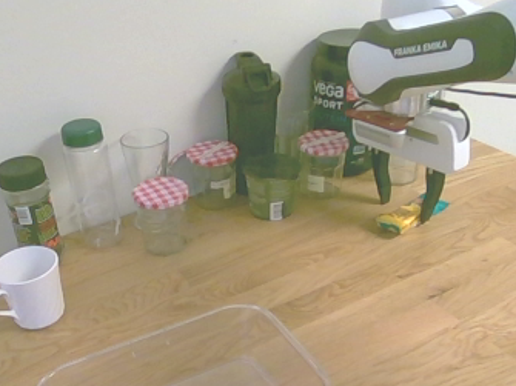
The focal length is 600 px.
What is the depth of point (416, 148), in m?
0.871
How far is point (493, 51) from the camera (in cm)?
55.0
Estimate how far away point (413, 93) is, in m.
0.724
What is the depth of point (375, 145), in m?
0.943
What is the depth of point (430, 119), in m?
0.828
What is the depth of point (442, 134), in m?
0.820
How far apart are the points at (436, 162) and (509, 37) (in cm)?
32.0
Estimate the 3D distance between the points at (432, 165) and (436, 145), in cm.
3.3
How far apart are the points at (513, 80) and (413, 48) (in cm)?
11.3
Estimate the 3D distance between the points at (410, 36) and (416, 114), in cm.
22.5
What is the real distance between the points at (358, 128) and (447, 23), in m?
0.368
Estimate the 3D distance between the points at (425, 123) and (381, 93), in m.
0.162
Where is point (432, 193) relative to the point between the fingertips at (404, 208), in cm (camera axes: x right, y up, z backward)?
1.7, 1.4, 7.3
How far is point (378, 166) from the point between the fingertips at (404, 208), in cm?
7.9
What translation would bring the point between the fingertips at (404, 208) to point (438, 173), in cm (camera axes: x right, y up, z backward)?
1.6, 3.9, 10.0
